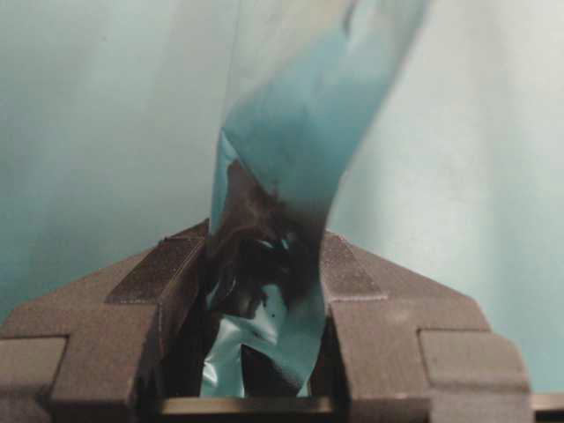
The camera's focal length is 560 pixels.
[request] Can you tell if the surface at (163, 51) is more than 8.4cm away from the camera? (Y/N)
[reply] Y.
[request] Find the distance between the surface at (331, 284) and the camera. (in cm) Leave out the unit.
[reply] 10.2
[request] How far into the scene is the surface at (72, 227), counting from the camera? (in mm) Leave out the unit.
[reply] 171
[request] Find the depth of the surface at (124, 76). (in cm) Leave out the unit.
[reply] 20.1
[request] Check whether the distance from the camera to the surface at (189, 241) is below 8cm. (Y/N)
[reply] N.
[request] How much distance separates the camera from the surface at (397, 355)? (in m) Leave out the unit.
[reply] 0.078
